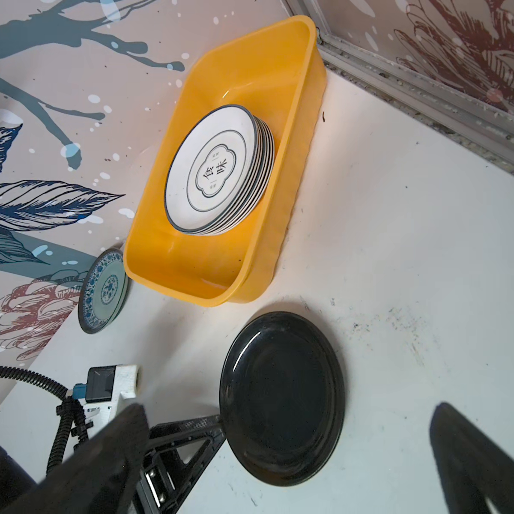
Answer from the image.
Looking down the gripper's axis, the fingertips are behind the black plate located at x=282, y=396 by 14.5 cm.
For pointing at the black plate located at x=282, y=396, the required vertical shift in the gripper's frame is down.
